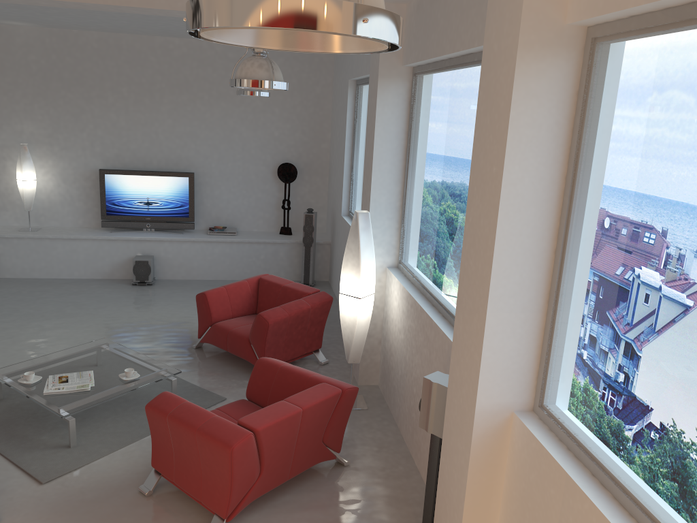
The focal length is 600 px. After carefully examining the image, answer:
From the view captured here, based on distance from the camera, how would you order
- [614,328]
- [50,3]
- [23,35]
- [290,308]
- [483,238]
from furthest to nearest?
1. [23,35]
2. [290,308]
3. [50,3]
4. [483,238]
5. [614,328]

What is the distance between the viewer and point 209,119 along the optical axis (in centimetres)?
917

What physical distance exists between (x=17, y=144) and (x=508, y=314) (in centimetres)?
841

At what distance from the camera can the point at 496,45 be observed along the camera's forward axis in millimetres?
2765

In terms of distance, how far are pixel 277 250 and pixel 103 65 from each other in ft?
12.0

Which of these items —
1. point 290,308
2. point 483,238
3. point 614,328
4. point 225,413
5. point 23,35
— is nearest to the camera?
point 614,328

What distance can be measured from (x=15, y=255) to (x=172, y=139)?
2785 mm

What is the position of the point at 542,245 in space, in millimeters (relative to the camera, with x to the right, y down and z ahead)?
(895, -74, 2791)

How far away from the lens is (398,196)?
5511 millimetres

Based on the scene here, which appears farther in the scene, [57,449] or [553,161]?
[57,449]

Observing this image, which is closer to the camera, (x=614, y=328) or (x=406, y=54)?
(x=614, y=328)

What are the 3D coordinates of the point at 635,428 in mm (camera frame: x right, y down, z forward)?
(1075, 626, 2262)

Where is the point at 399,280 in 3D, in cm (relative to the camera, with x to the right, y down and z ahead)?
(45, 16, 524)

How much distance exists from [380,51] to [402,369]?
13.5 feet

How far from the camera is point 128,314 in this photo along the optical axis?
7.48 meters

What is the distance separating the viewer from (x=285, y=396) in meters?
4.45

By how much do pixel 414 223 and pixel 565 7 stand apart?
9.18ft

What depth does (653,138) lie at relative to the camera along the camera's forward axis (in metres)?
2.19

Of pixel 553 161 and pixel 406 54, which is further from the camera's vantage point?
pixel 406 54

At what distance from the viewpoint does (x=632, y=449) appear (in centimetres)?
228

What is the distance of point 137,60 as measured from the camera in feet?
28.9

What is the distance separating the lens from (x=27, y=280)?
339 inches

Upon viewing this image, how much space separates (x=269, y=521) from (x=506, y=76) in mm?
3030
